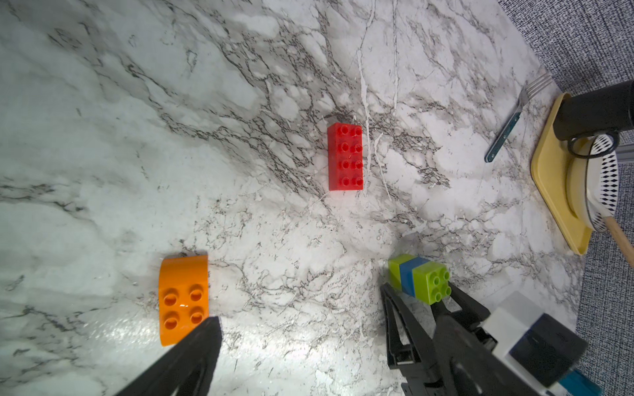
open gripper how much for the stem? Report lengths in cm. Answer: 4.0 cm
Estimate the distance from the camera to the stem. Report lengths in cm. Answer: 23.2 cm
